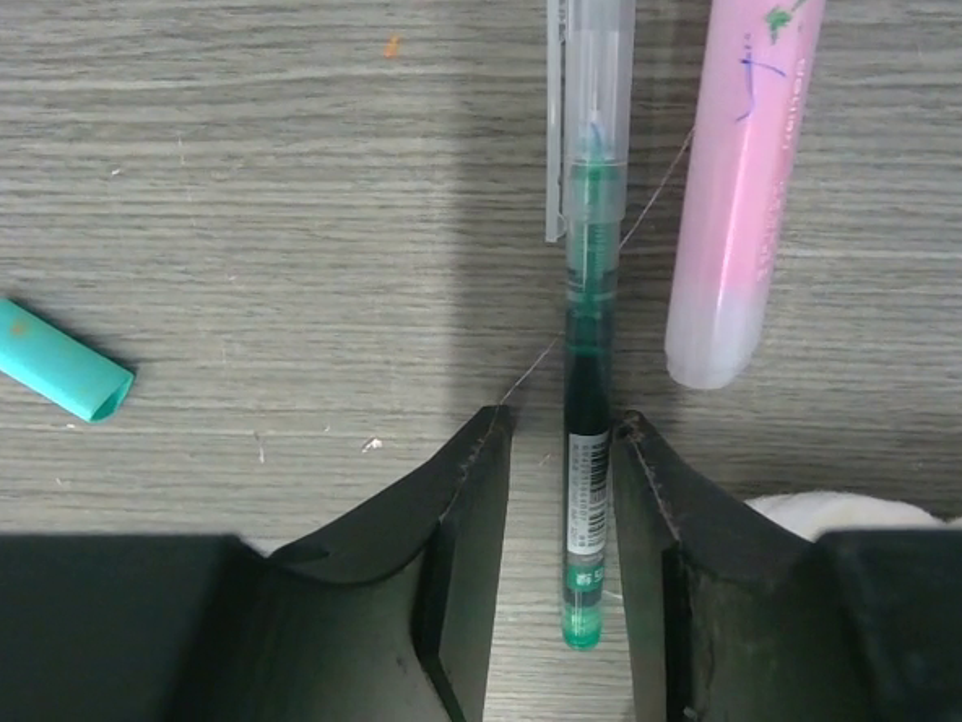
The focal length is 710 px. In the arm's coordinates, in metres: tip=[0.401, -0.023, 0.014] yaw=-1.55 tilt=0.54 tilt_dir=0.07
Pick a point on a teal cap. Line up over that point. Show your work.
Teal cap: pixel (7, 335)
Where the gripper would land: (556, 425)
Gap right in the image ≈ -0.110 m
Gap up in the image ≈ 0.021 m
Image right, in the arm's axes = (cos(yaw), sin(yaw)) = (cos(-1.55), sin(-1.55)) = (0.021, -1.000)
Image up, in the arm's axes = (-sin(yaw), cos(yaw)) = (1.000, 0.021)
Move = gap right × image right + gap up × image up = -0.110 × (0.021, -1.000) + 0.021 × (1.000, 0.021) = (0.019, 0.110) m
New position = tip + move = (0.401, -0.023) + (0.019, 0.110) = (0.420, 0.087) m
Length of the move = √(0.019² + 0.110²) = 0.112 m
Lined up to begin with (within 0.02 m)? 0.112 ≥ 0.02, so no
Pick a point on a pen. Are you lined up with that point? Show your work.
Pen: pixel (590, 2)
Where the gripper would land: (556, 425)
Gap right in the image ≈ 0.007 m
Gap up in the image ≈ 0.081 m
Image right, in the arm's axes = (cos(yaw), sin(yaw)) = (cos(-1.55), sin(-1.55)) = (0.021, -1.000)
Image up, in the arm's axes = (-sin(yaw), cos(yaw)) = (1.000, 0.021)
Move = gap right × image right + gap up × image up = 0.007 × (0.021, -1.000) + 0.081 × (1.000, 0.021) = (0.081, -0.005) m
New position = tip + move = (0.401, -0.023) + (0.081, -0.005) = (0.482, -0.028) m
Length of the move = √(0.081² + (-0.005)²) = 0.081 m
Lined up (within 0.02 m)? 0.081 ≥ 0.02, so no
